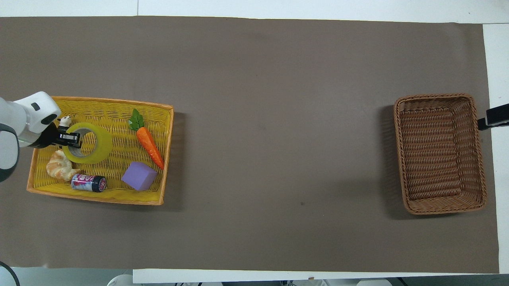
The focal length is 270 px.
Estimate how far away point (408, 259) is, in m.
0.822
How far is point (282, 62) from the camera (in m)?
0.876
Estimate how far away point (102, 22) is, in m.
0.887
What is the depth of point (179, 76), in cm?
87.8
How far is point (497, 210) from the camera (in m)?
0.839
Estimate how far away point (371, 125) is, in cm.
85.6
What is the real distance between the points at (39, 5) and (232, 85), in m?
0.696
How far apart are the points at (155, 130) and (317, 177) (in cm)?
52.3
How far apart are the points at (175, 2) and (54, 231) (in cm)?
80.5
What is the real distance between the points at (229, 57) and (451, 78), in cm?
72.0
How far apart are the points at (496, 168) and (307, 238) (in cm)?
62.8
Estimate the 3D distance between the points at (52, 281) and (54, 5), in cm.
150.9
